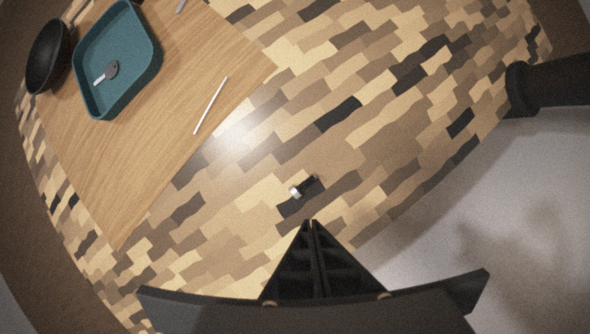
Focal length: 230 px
What's the length of the vector from the key at 108,72 to the bowl at 58,62? [centimeters]
around 10.6 cm

How far is the bowl at 58,62 from where the picture was taken? [centimeters]
around 19.2 cm

Give me the depth of the key at 108,72. [centimeters]
around 22.8 cm

